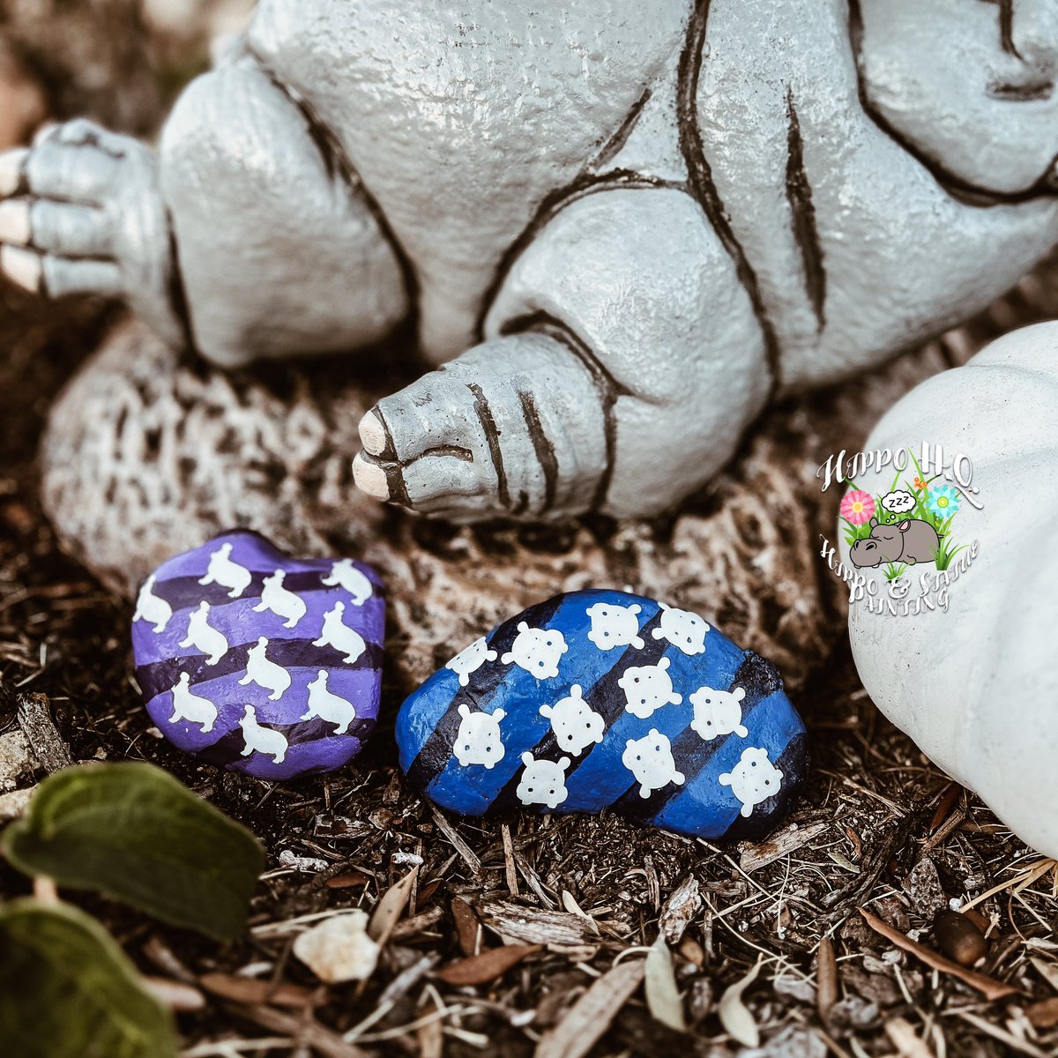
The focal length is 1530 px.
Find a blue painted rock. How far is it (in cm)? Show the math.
Position in the image: (607, 720)
Endpoints: (403, 704), (803, 733)
Span in the image = √((803 - 403)² + (733 - 704)²) = 401 px
Physical span ≈ 9.3 cm
Depth = focal length × physical span / span in the image = 1530 × 9.3 / 401 = 35.5 cm
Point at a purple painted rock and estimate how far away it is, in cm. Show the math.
Position in the image: (261, 655)
Endpoints: (137, 604), (377, 704)
Span in the image = √((377 - 137)² + (704 - 604)²) = 260 px
Physical span ≈ 6.2 cm
Depth = focal length × physical span / span in the image = 1530 × 6.2 / 260 = 36.5 cm
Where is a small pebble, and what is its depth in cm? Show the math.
Position in the image: (339, 948)
Endpoints: (294, 950), (377, 947)
Span in the image = √((377 - 294)² + (950 - 947)²) = 83 px
Physical span ≈ 1.8 cm
Depth = focal length × physical span / span in the image = 1530 × 1.8 / 83 = 33.2 cm
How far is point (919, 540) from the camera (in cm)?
35.4
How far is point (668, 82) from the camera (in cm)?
37.2
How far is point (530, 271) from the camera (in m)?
0.383
